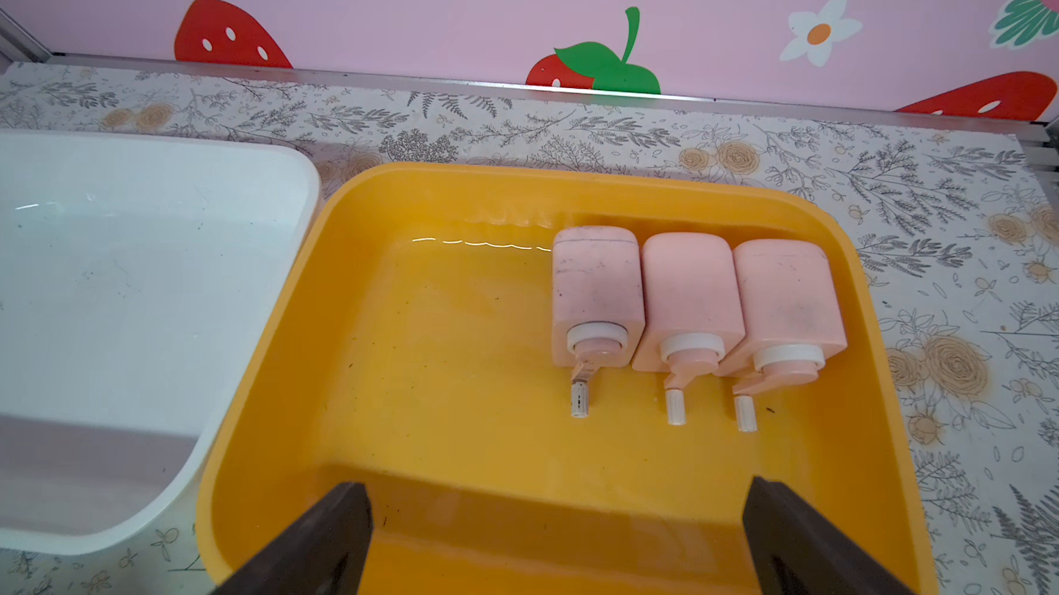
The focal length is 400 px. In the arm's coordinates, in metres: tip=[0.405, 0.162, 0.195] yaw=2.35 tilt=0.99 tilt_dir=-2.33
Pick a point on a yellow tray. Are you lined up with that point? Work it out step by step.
Yellow tray: at (559, 529)
Spot straight below the gripper: (569, 524)
Offset right in the image ≈ -0.006 m
Offset up in the image ≈ -0.003 m
Image right, in the arm's axes = (cos(yaw), sin(yaw)) = (cos(2.35), sin(2.35)) = (-0.703, 0.711)
Image up, in the arm's axes = (-sin(yaw), cos(yaw)) = (-0.711, -0.703)
Move = offset right · image right + offset up · image up = -0.006 · (-0.703, 0.711) + (-0.003) · (-0.711, -0.703) = (0.006, -0.002) m
Goal = tip + move = (0.405, 0.162) + (0.006, -0.002) = (0.411, 0.160) m
Length of the move = √(0.006² + (-0.002)²) = 0.006 m
Lined up (within 0.02 m)? 0.006 < 0.02, so yes
